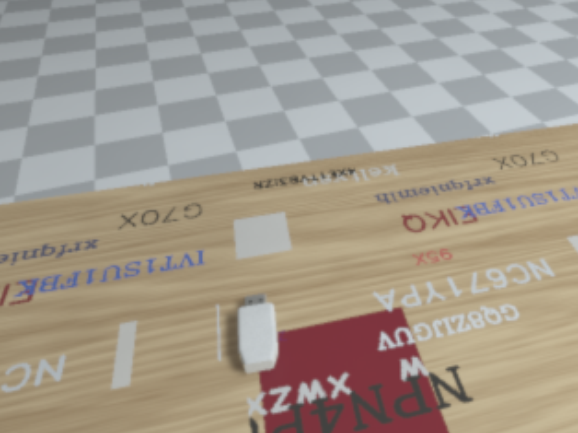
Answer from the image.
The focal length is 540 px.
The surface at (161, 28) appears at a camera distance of 45 cm.
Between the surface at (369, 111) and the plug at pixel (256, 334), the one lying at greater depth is the surface at (369, 111).
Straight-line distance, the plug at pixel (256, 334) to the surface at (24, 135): 21 cm.
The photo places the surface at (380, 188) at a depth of 26 cm.
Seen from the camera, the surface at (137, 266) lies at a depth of 24 cm.
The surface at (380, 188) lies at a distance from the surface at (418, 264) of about 5 cm.
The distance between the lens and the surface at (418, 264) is 22 cm.
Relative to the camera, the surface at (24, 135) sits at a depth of 33 cm.
